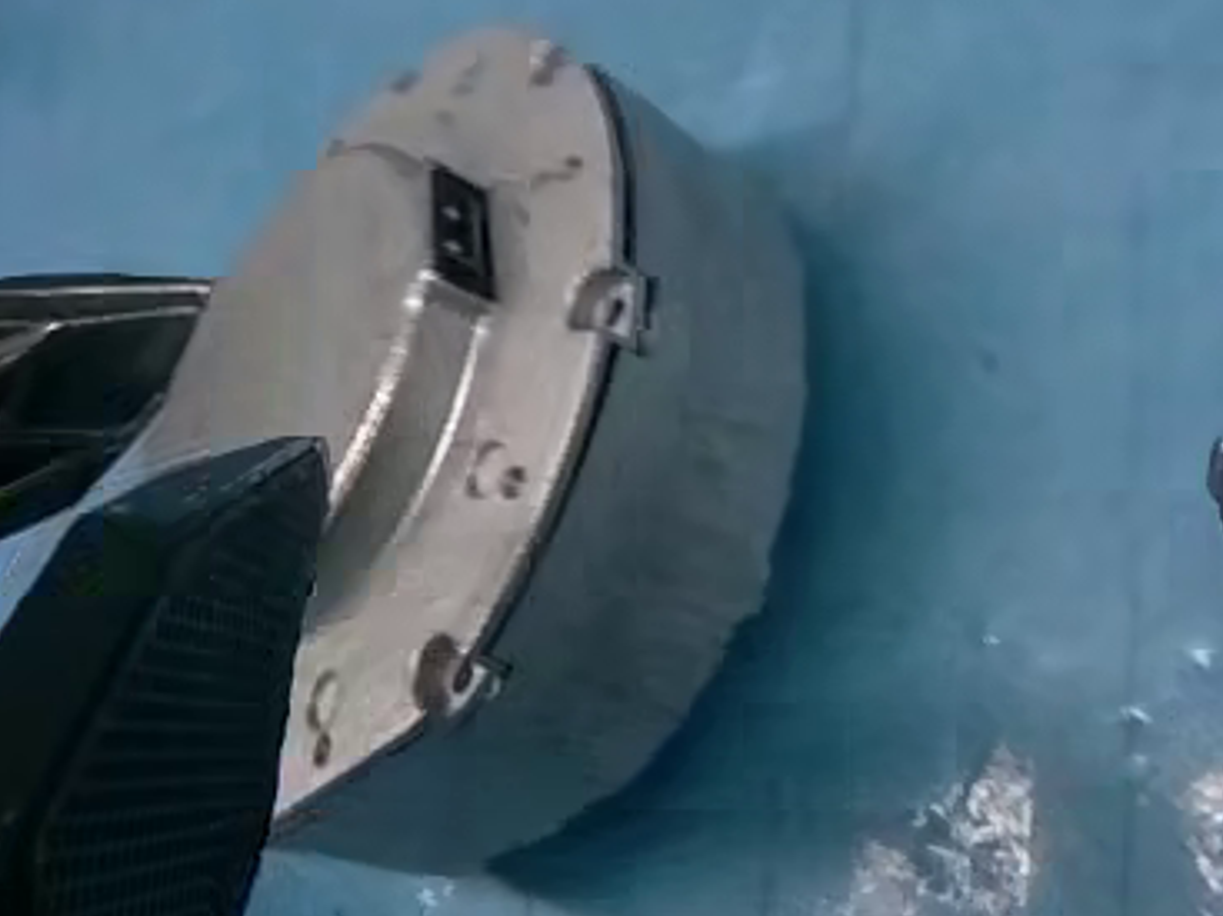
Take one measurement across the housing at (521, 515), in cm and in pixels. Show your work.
True span ≈ 7.8 cm
Endpoints: (213, 295), (720, 657)
Apparent span = sqrt((720 - 213)^2 + (657 - 295)^2) = 623 px
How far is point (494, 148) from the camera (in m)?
0.161
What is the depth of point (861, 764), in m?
0.152
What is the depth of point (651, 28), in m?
0.233
